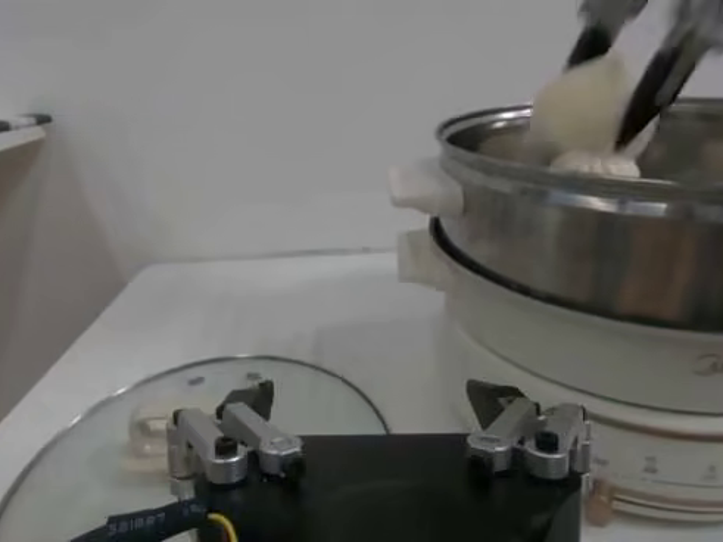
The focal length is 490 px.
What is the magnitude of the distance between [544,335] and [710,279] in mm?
87

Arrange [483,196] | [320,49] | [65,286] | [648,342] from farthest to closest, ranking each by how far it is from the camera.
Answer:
1. [65,286]
2. [320,49]
3. [483,196]
4. [648,342]

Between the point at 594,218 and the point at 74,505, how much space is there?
1.259 feet

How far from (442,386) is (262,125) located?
411mm

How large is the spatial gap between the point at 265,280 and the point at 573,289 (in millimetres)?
454

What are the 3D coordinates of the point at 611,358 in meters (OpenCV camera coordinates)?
(0.136, 0.048, 0.265)

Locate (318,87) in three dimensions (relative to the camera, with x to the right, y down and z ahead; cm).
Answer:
(-5.5, -23.3, 61.6)

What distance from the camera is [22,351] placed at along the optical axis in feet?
2.538

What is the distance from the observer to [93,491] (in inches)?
13.58

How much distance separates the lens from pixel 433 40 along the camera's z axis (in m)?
0.592

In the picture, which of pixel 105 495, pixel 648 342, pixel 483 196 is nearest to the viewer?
pixel 648 342

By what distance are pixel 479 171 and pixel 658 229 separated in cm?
9.8

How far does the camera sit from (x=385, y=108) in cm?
62.8

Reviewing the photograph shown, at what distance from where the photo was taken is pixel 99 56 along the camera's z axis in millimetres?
596

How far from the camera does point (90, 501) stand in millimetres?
337

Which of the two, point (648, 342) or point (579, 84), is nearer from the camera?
point (648, 342)

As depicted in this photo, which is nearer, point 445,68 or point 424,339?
point 424,339

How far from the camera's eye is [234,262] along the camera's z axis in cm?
69.8

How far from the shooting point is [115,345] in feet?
1.709

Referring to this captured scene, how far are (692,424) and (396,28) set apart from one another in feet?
1.682

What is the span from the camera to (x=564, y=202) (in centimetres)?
24.3

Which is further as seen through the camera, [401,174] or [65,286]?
[65,286]

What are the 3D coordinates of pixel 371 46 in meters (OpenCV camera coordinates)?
(0.012, -0.275, 0.595)
